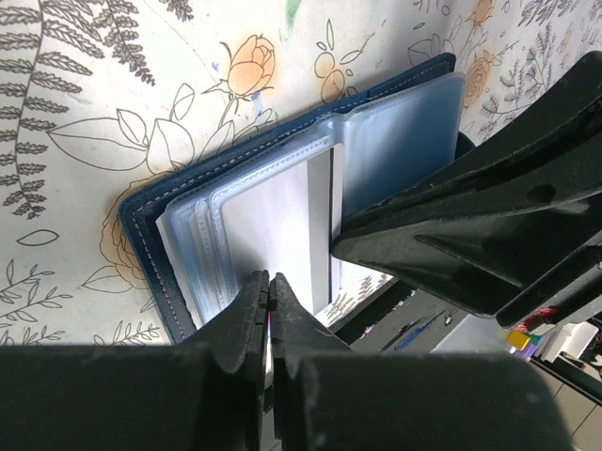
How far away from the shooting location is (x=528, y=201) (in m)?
0.145

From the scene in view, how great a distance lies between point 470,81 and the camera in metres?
0.223

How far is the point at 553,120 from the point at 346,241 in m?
0.088

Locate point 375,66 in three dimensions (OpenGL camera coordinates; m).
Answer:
(0.029, 0.063, -0.163)

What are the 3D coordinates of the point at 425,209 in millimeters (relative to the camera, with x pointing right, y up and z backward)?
(48, 6, -162)

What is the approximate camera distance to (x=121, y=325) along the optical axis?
0.428ft

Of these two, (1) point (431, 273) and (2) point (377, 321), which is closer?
(1) point (431, 273)

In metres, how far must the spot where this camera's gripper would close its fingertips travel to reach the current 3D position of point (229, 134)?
0.054

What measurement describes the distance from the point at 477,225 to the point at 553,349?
1266mm

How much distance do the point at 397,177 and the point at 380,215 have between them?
0.072ft

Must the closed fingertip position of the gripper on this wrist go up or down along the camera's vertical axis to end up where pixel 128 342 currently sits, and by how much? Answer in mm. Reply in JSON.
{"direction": "down", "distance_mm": 20}

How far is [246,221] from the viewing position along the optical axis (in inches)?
5.23

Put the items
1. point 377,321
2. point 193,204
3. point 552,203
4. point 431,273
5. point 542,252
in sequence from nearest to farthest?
point 193,204
point 552,203
point 542,252
point 431,273
point 377,321

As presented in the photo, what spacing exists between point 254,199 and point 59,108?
61 mm

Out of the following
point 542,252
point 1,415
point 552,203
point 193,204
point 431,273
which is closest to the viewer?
point 1,415

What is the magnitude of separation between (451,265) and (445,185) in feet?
0.124

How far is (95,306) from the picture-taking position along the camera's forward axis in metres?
0.120

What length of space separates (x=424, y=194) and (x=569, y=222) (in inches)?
2.04

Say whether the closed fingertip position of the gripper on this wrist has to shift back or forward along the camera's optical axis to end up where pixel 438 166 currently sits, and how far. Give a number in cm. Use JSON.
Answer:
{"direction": "forward", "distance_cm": 5.0}

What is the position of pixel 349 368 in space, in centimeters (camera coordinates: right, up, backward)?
(0.4, -1.2, -3.3)

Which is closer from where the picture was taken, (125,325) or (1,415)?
(1,415)

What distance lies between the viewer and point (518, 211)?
0.481 ft

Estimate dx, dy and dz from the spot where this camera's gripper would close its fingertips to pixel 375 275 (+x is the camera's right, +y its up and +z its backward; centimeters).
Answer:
(5.8, -1.0, -10.0)

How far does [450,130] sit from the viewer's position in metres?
0.187

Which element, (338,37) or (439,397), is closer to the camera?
(439,397)

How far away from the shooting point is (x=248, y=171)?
0.411ft

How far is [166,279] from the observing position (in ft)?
0.421
